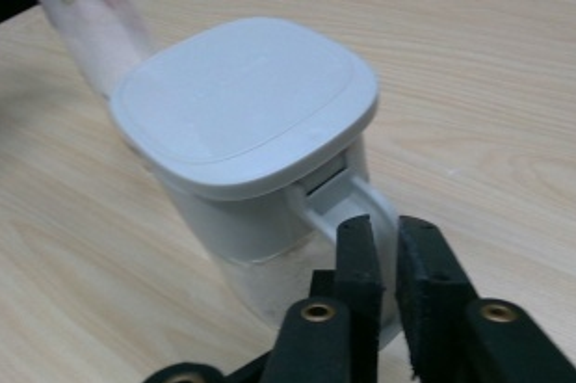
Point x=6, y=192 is 0 mm above the tabletop.
